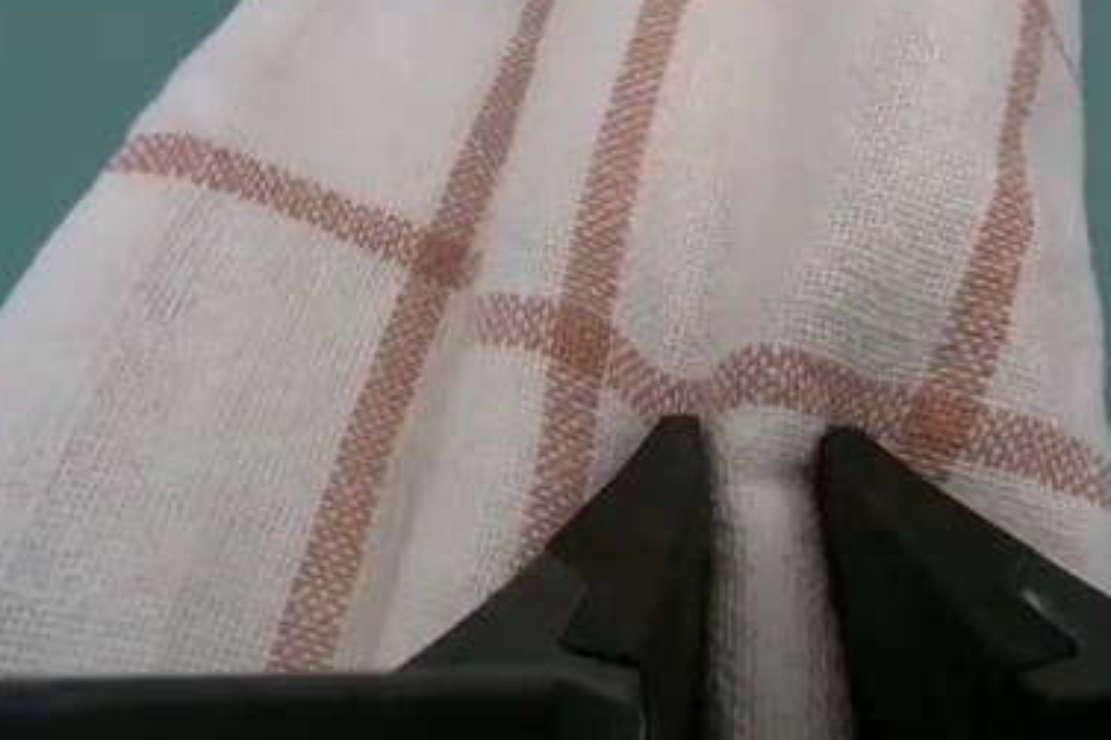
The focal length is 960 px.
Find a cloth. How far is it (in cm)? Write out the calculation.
Position in the image: (599, 160)
Opposite edges: (7, 305), (1097, 305)
Size in pixels = 1097 - 7 = 1090 px
Real size ≈ 12.5 cm
Depth = focal length · real size / size in pixels = 960 · 12.5 / 1090 = 11.0 cm
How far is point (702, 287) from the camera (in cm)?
11.0
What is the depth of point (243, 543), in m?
0.106
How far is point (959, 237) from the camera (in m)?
0.103
